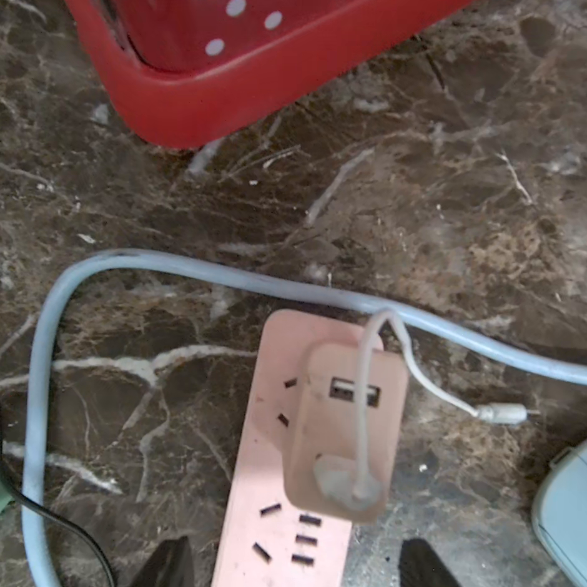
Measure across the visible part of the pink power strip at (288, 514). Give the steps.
True size ~ 4.4 cm
Endpoints: (228, 503), (351, 527)
Size in pixels = sqrt((351 - 228)**2 + (527 - 503)**2) = 125 px
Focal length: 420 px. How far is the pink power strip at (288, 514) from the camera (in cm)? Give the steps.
Depth = focal length * true size / size in pixels = 420 * 4.4 / 125 = 14.8 cm
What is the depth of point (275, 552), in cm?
14.6
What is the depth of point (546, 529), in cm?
15.9
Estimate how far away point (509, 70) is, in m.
0.186
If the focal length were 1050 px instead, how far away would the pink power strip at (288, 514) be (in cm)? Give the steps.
Depth = focal length * true size / size in pixels = 1050 * 4.4 / 125 = 37.0 cm
